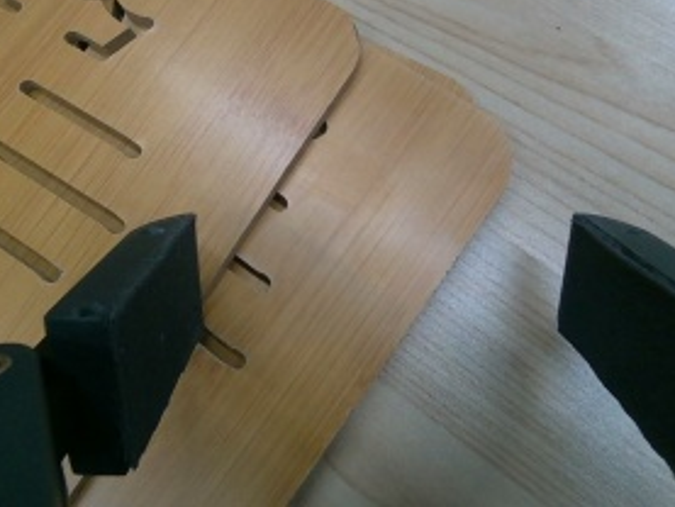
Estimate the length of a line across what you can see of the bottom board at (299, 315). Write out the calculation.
Actual size ≈ 3.5 cm
Opposite edges: (232, 272), (379, 367)
Size in pixels = √((379 - 232)² + (367 - 272)²) = 175 px
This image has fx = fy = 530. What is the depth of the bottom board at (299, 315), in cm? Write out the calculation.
Distance = focal length · actual size / size in pixels = 530 · 3.5 / 175 = 10.6 cm
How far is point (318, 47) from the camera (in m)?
0.122
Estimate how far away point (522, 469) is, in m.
0.102
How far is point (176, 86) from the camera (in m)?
0.120
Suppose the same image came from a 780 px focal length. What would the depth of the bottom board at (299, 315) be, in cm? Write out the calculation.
Distance = focal length · actual size / size in pixels = 780 · 3.5 / 175 = 15.6 cm
